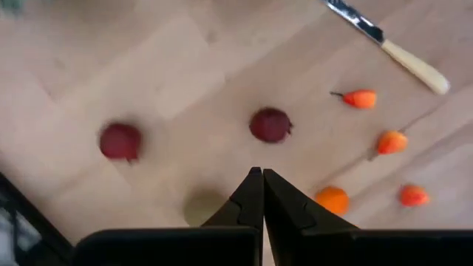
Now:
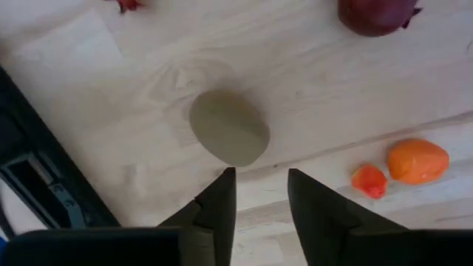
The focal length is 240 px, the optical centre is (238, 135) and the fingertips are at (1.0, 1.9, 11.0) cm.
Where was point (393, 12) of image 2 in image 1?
[275, 133]
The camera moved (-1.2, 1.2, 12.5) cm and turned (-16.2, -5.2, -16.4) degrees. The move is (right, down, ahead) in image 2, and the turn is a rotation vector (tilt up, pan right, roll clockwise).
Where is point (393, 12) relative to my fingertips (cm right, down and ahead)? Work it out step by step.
In image 1: (275, 133)
Lens distortion: small
With the camera's turn undone = (275, 133) rotated by (16.2, 5.2, 16.4) degrees = (308, 78)
Parallax in x = 308 − 393 = -85 px
Pixels from centre = 308 − 238 = 70 px
Depth = (focal length × move right − pixels from centre × move ahead) ÷ parallax = (240 × (-1.2) − 70 × 12.5) ÷ (-85) = (-288 − 875) ÷ (-85) = -1163 ÷ (-85) = 13.7 cm
Right of the camera ≈ 9.0 cm
Down from the camera ≈ -7.2 cm
Offset = (right, down, depth) − fingertips = (9.0, -7.2, 13.7) − (1.0, 1.9, 11.0) = (8.0, -9.1, 2.7) cm
Would closing now pinch that exact spot? no
